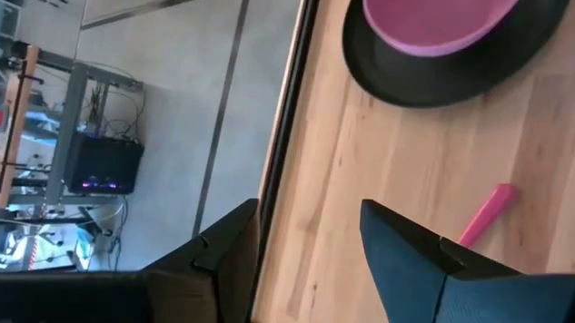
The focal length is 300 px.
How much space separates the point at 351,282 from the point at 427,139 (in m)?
0.224

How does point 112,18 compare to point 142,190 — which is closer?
point 142,190

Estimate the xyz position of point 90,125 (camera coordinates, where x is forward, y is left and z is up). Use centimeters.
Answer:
(260.4, 175.5, 32.0)

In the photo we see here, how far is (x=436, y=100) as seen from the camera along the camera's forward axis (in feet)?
1.179

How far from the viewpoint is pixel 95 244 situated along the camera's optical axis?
2895mm

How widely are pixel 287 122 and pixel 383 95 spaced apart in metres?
0.170

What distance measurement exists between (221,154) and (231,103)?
34.8cm

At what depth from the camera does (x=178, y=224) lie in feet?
7.261

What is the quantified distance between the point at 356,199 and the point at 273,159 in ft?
0.535

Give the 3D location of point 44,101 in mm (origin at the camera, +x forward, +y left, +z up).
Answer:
(2404, 2004, 497)

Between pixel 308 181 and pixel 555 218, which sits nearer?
pixel 555 218

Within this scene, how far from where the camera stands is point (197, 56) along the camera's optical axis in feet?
7.488

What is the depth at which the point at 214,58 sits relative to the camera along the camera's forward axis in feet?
7.012

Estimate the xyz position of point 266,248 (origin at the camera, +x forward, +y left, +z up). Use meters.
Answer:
(0.523, 0.037, -0.155)

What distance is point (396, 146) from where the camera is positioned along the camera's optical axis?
40.0 centimetres

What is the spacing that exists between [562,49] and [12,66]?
3.073 meters

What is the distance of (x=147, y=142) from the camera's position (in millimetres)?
2610

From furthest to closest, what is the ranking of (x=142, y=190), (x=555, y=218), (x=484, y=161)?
(x=142, y=190), (x=484, y=161), (x=555, y=218)

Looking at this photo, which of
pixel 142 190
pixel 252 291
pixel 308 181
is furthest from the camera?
pixel 142 190

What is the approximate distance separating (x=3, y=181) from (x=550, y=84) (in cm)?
301.0

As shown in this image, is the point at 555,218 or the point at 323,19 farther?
the point at 323,19

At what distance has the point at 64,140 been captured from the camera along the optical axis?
2.393 m

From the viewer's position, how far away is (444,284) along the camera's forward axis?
0.059 metres
